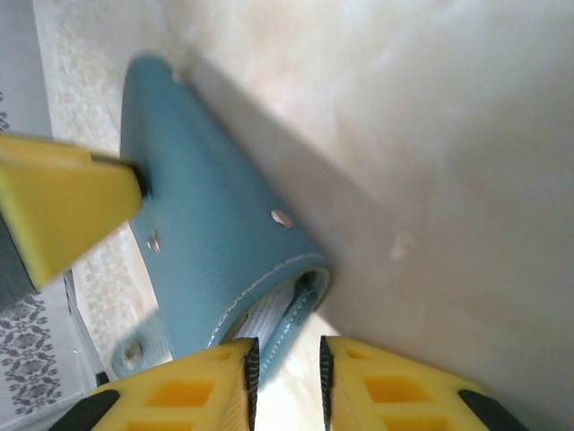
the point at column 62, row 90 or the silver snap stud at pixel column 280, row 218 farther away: The point at column 62, row 90.
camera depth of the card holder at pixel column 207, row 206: 9.5 cm.
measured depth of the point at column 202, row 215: 9.5 cm.
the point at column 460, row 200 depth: 6.3 cm.
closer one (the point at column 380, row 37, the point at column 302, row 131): The point at column 380, row 37.
